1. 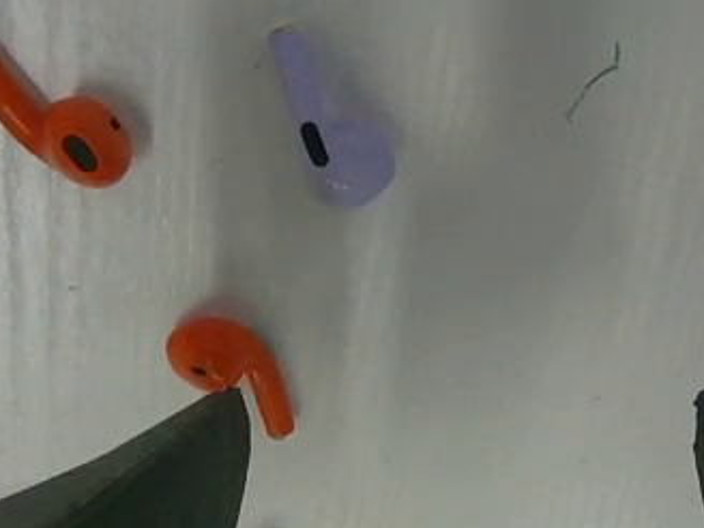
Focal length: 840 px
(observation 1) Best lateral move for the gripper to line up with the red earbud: left.
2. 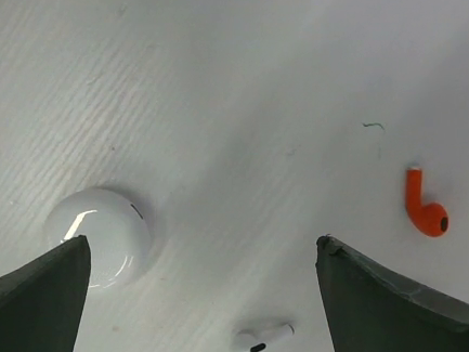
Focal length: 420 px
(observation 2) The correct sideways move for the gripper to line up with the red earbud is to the right.
